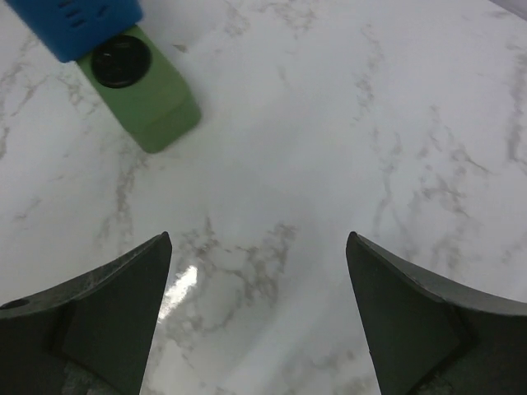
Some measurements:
Are my jaws positioned on the right of the green socket strip?
[A] Yes
[B] No
[A]
Hey, if I nudge the gripper 20 cm forward, are the fingertips going to end up past the black round socket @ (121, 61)?
[A] No
[B] Yes
[B]
Which way do we move the black round socket to line it up with the gripper, right or left in the photo?
[A] left
[B] right
[B]
